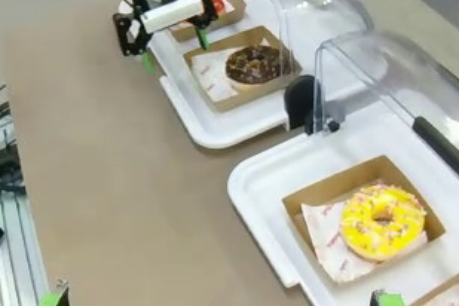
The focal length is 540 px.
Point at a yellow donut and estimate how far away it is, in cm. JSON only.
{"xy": [385, 219], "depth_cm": 56.8}
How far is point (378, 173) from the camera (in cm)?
62.8
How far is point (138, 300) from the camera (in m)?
0.60
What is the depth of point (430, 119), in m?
0.47
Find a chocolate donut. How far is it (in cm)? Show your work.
Position in the image: (253, 64)
Edges: (226, 66), (281, 66)
Apparent size = 281 - 226 = 55 px
Physical size: about 8.3 cm
Depth = focal length * physical size / apparent size = 540 * 8.3 / 55 = 81.5 cm
